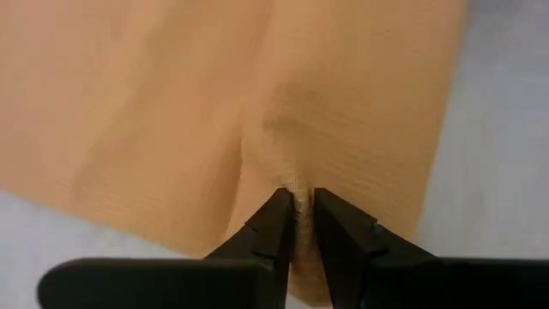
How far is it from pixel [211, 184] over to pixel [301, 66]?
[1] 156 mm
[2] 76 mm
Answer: [2]
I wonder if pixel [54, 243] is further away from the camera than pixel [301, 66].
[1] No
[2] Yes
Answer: [2]
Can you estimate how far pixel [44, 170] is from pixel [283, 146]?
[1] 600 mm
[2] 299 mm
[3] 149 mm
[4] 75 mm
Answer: [3]
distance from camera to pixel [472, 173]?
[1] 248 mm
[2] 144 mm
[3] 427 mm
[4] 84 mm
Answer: [2]
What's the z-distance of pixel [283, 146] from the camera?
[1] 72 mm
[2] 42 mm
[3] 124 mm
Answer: [3]
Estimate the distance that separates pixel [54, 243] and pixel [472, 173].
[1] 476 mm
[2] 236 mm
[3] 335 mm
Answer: [2]
